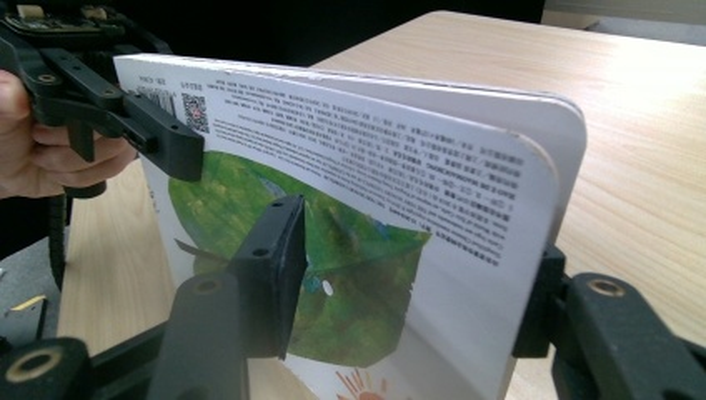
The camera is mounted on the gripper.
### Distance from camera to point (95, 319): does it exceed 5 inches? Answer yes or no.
Yes

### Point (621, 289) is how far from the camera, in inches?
2.7 inches

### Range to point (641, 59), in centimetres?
34.6 centimetres

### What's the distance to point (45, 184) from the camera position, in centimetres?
22.1 centimetres

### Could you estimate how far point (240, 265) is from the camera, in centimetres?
7.5 centimetres

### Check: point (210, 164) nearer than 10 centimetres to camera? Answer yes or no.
No

